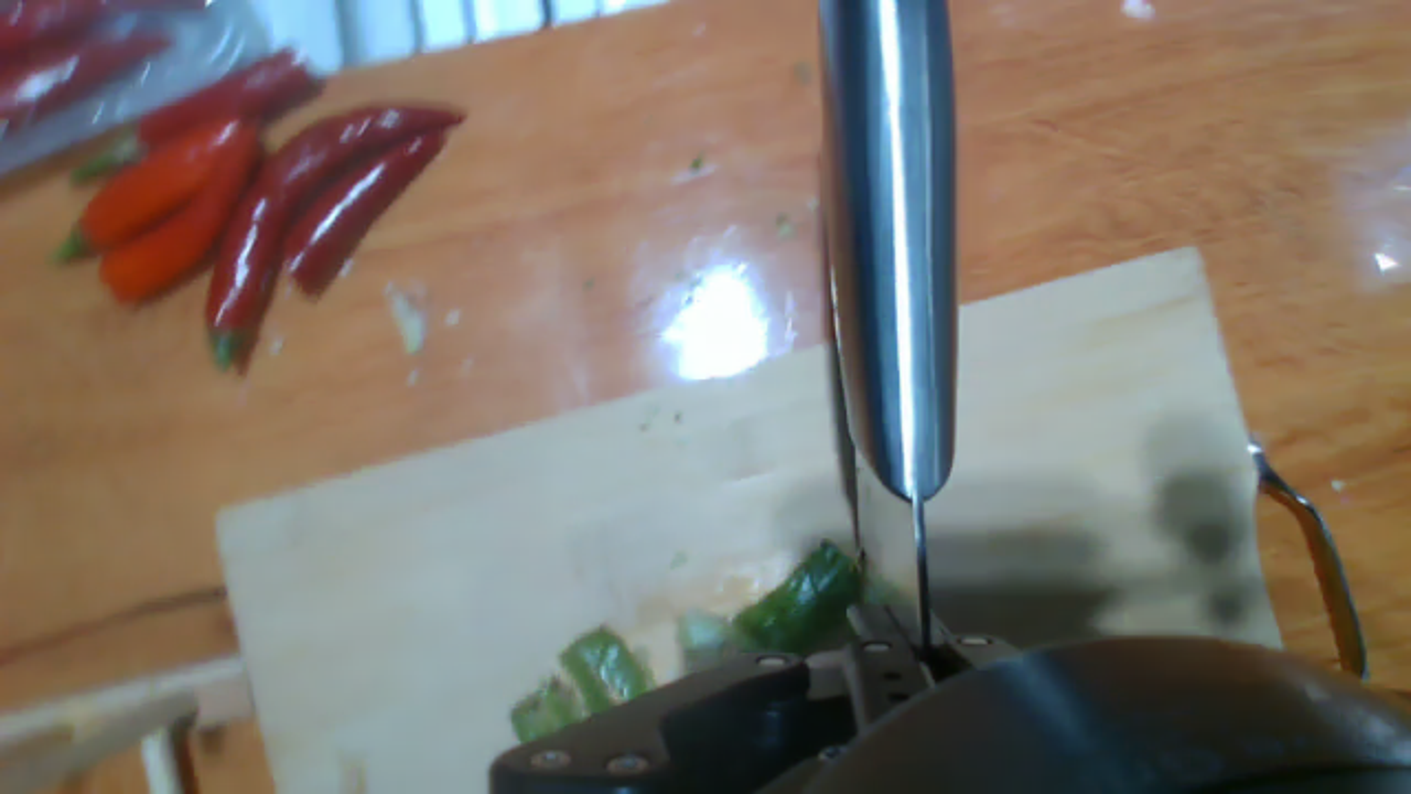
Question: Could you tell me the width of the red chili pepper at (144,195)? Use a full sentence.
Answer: The physical width of the red chili pepper at (144,195) comes out to 0.8 inches.

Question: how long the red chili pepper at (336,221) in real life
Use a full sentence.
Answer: In real life, the red chili pepper at (336,221) is about 2.3 inches long.

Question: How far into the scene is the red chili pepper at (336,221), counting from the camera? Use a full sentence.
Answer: The depth at the red chili pepper at (336,221) is 13.4 inches.

